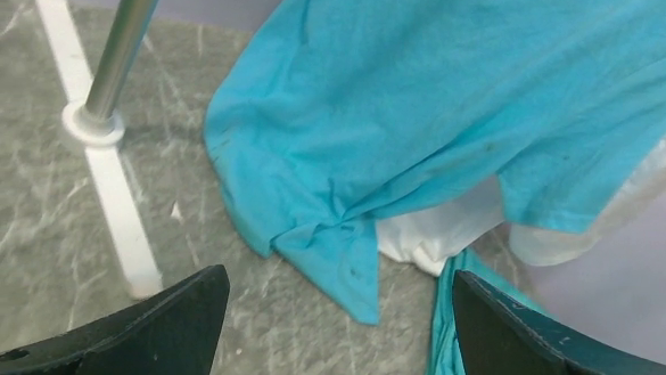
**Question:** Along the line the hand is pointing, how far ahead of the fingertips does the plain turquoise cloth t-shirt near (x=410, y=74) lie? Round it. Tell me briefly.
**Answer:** Still 39 cm.

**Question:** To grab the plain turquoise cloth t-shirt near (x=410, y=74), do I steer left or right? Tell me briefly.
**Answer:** Going by the photo, right.

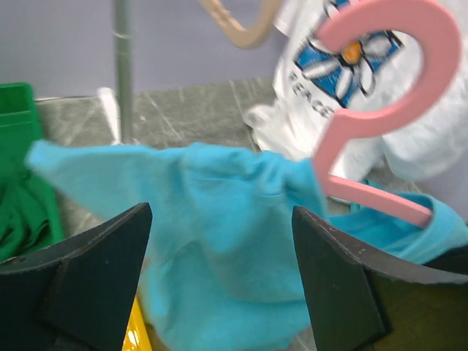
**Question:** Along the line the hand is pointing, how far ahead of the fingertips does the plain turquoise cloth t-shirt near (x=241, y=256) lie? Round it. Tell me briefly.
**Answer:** Still 2 cm.

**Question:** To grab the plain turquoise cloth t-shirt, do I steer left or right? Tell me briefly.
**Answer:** Going by the photo, right.

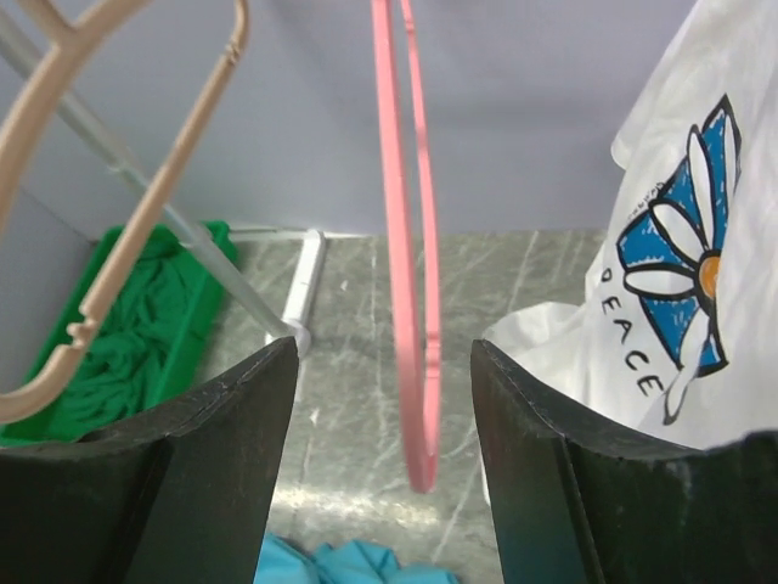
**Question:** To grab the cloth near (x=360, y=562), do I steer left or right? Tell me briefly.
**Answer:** Going by the photo, left.

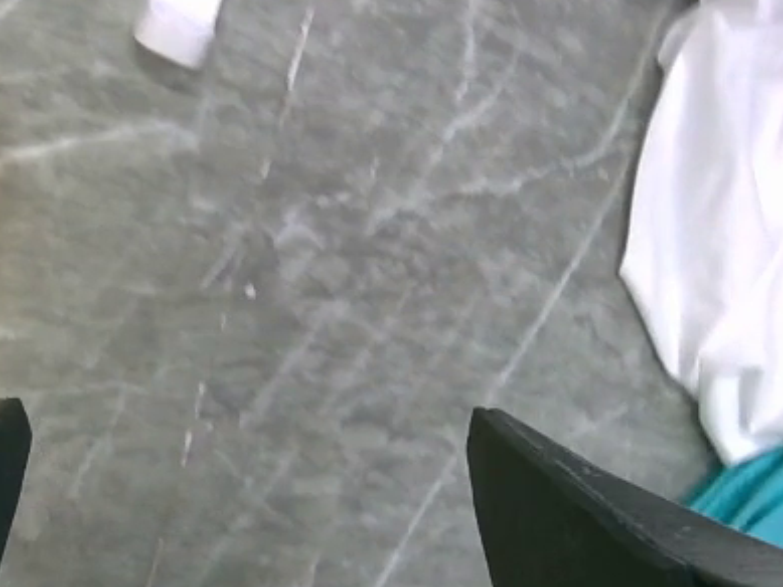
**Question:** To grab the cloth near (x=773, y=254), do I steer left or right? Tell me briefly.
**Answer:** Going by the photo, right.

